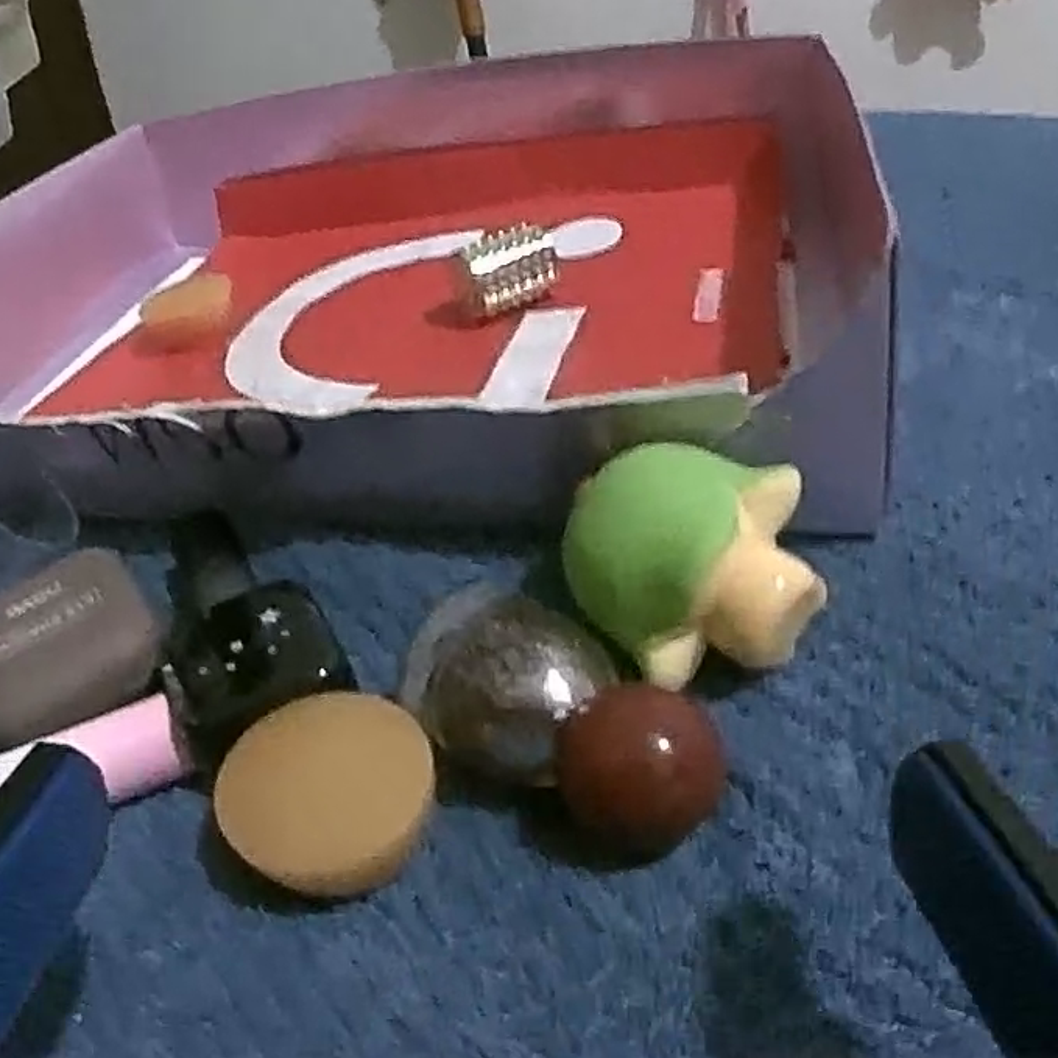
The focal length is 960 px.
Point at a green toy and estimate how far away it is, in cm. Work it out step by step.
Pixel: (678, 566)
Edge pixels: (569, 588), (777, 540)
Size in the image = √((777 − 569)² + (588 − 540)²) = 213 px
Real size ≈ 3.9 cm
Distance from the camera = focal length × real size / size in the image = 960 × 3.9 / 213 = 17.6 cm
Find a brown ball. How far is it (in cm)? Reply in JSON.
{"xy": [644, 756], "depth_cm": 13.9}
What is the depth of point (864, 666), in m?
0.169
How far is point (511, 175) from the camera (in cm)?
38.5
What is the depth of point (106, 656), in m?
0.187
